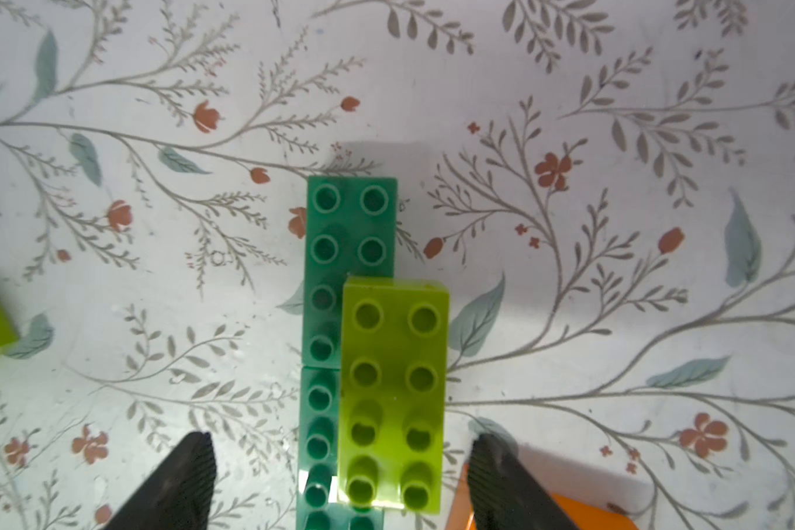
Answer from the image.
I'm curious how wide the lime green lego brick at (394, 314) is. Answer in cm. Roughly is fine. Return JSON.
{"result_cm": 3}
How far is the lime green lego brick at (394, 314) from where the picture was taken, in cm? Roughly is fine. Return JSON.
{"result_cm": 12}
